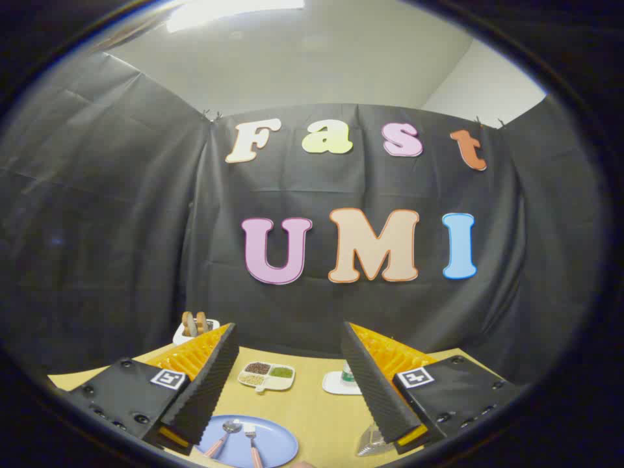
Operator: Tell me the distance from the viewpoint to the surface at (386, 98). In millimetres, please. Tell me briefly.
Robot: 1188mm or so.
Operator: Can you see a white divided dish? Return a boolean.
Robot: true
Operator: Give me the range from the camera to the surface at (195, 133). In millimetres, please. Tell me briefly.
Robot: Roughly 940mm from the viewpoint.
